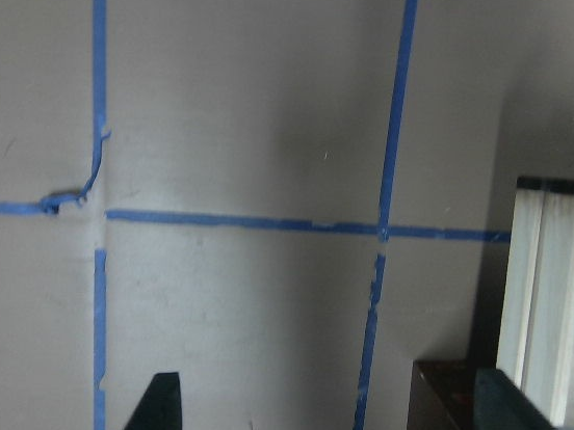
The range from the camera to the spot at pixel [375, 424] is 46 centimetres.
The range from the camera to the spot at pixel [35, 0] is 36 centimetres.
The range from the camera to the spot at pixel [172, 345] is 42 centimetres.
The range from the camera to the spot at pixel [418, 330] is 44 centimetres.
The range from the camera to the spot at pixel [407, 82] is 39 centimetres.
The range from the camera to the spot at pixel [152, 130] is 38 centimetres.
